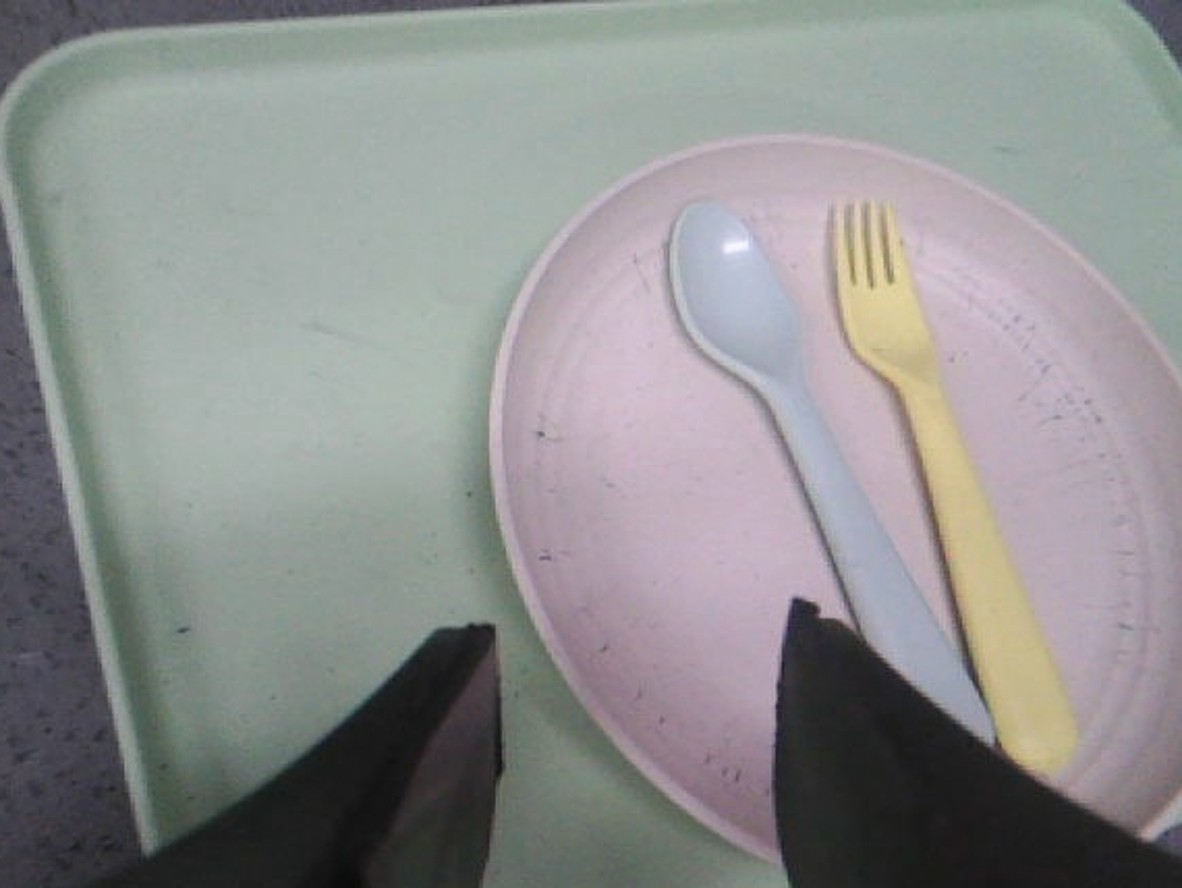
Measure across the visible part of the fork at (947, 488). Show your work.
True size ≈ 16.3 cm
Edges: (846, 207), (1049, 771)
Size in pixels = √((1049 − 846)² + (771 − 207)²) = 599 px
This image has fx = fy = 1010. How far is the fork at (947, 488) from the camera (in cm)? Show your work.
Depth = focal length × true size ÷ size in pixels = 1010 × 16.3 ÷ 599 = 27.5 cm
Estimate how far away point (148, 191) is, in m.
0.254
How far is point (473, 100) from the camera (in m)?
0.293
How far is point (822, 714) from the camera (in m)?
0.102
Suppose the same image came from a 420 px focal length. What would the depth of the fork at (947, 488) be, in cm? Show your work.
Depth = focal length × true size ÷ size in pixels = 420 × 16.3 ÷ 599 = 11.4 cm
